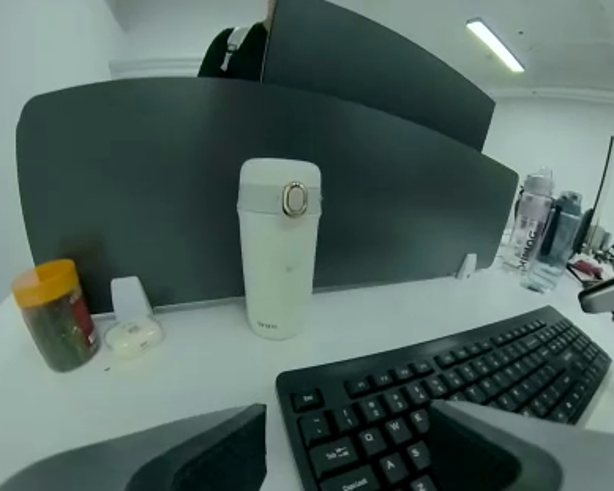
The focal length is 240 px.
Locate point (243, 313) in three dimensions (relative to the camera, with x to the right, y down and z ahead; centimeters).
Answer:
(-7.8, 8.0, 27.7)

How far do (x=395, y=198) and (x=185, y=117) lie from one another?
0.266m

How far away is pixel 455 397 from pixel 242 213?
0.740ft

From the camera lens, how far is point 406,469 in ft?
0.282

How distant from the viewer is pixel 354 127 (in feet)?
0.877

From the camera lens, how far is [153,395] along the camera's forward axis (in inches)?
6.19

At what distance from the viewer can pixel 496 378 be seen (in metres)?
0.141

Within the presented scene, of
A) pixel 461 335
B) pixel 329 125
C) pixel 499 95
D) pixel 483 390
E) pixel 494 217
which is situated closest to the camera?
pixel 483 390

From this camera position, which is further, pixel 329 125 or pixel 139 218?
pixel 329 125

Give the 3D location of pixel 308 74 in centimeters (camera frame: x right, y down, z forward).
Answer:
(-0.4, -27.6, 35.5)

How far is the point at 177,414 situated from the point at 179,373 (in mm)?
44

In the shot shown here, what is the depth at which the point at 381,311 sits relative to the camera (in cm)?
30.3

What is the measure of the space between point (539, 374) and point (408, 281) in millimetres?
268

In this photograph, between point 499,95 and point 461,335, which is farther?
point 499,95

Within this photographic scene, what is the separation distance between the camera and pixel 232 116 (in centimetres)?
22.2

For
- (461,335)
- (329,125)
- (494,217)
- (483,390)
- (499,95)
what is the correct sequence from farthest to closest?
(499,95)
(494,217)
(329,125)
(461,335)
(483,390)

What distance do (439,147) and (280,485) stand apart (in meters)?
0.424

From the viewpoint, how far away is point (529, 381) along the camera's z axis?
0.134 m

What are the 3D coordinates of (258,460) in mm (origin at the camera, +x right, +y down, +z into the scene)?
(-21, 76, 64)

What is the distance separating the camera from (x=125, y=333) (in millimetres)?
194

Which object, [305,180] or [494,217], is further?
[494,217]

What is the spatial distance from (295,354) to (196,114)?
0.818 feet

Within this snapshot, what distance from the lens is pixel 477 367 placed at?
15.3 centimetres
